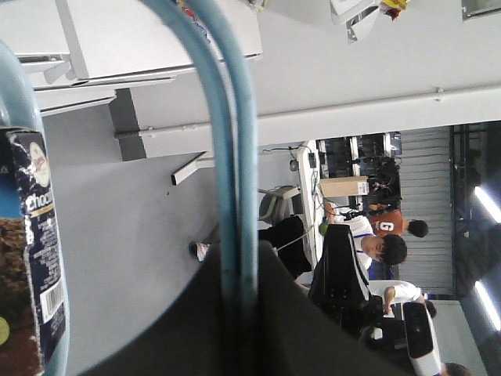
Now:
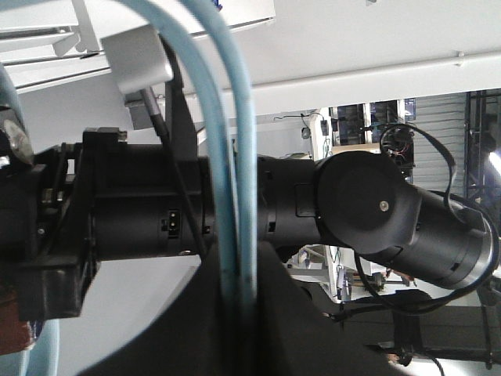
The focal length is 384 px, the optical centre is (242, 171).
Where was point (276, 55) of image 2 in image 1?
[264, 89]
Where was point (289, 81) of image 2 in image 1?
[276, 114]
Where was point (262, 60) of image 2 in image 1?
hidden
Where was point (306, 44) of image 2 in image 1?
[292, 79]
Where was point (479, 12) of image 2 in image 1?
[456, 51]
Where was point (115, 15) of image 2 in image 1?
[106, 46]
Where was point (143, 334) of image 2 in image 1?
on the gripper
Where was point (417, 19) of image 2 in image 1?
[398, 57]
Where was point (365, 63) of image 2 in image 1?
[350, 97]
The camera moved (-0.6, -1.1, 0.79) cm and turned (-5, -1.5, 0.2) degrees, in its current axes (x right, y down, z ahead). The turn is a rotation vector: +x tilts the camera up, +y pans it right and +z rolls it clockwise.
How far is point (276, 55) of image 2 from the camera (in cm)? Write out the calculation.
Match in image 1: (264, 89)
Lens distortion: small
Without the rotation = (264, 89) rotated by (5, 1.5, -0.2) degrees = (274, 53)
Parallax in x = 274 - 276 = -2 px, too small to triangulate
Estimated depth ≈ 137.4 cm
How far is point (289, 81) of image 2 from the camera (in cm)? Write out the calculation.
Match in image 1: (276, 114)
Lens distortion: small
Without the rotation = (276, 114) rotated by (5, 1.5, -0.2) degrees = (287, 79)
Parallax in x = 287 - 289 = -2 px, too small to triangulate
Estimated depth ≈ 140.8 cm
